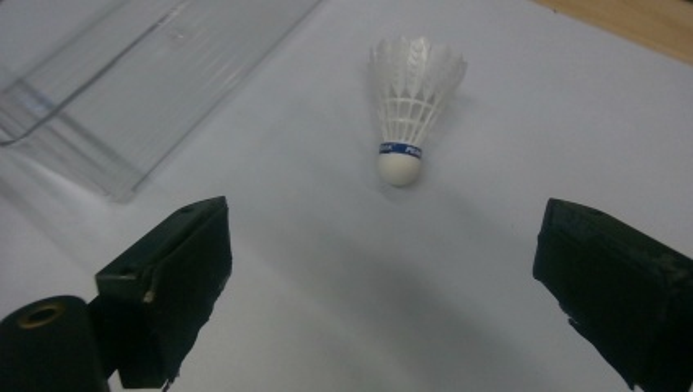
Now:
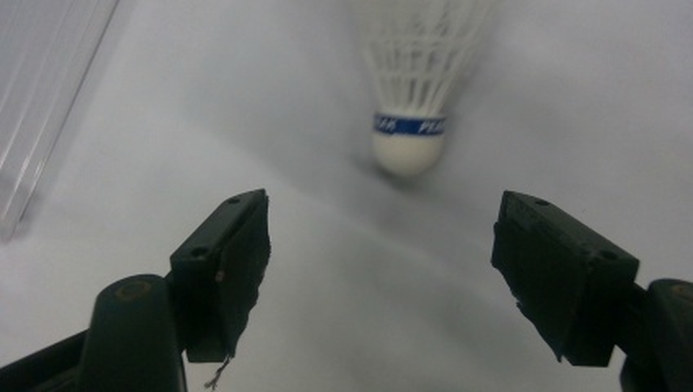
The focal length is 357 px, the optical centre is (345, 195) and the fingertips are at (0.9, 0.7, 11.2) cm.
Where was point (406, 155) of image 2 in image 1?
[397, 166]
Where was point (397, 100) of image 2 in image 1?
[394, 135]
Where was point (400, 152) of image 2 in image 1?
[394, 164]
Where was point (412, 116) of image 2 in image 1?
[402, 143]
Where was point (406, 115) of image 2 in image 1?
[398, 142]
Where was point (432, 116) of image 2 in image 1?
[413, 145]
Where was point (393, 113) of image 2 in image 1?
[391, 141]
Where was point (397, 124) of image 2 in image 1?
[393, 147]
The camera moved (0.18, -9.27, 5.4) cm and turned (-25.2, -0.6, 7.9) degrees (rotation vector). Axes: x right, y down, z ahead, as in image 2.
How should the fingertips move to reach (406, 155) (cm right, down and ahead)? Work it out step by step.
In image 1: (397, 166)
Lens distortion: small
Without the rotation = (397, 166) rotated by (25.2, 0.6, -7.9) degrees = (392, -18)
Shift in y = -18 − 155 = -173 px
Pixels from centre = -18 − 195 = -213 px
Depth = (focal length × move down − pixels from centre × move ahead) / shift = (357 × (-9.27) − (-213) × 5.4) / (-173) = (-3309.39 − (-1150.2)) / (-173) = -2159.19 / (-173) = 12.5 cm
Right of the camera = (x − centre x) × depth / focal length = (406 − 345) × 12.5 / 357 = 2.1 cm
Down from the camera = (y − centre y) × depth / focal length = (155 − 195) × 12.5 / 357 = -1.4 cm
Offset = (right, down, depth) − fingertips = (2.1, -1.4, 12.5) − (0.9, 0.7, 11.2) = (1.2, -2.1, 1.3) cm
Between the fingers? no
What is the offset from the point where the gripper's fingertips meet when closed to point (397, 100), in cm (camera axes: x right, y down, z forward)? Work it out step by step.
In image 1: (394, 135)
Lens distortion: small
Without the rotation = (394, 135) rotated by (25.2, 0.6, -7.9) degrees = (385, -61)
Shift in y = -61 − 100 = -161 px
Pixels from centre = -61 − 195 = -256 px
Depth = (focal length × move down − pixels from centre × move ahead) / shift = (357 × (-9.27) − (-256) × 5.4) / (-161) = (-3309.39 − (-1382.4)) / (-161) = -1926.99 / (-161) = 12.0 cm
Right of the camera = (x − centre x) × depth / focal length = (397 − 345) × 12.0 / 357 = 1.7 cm
Down from the camera = (y − centre y) × depth / focal length = (100 − 195) × 12.0 / 357 = -3.2 cm
Offset = (right, down, depth) − fingertips = (1.7, -3.2, 12.0) − (0.9, 0.7, 11.2) = (0.8, -3.9, 0.8) cm
Between the fingers? no
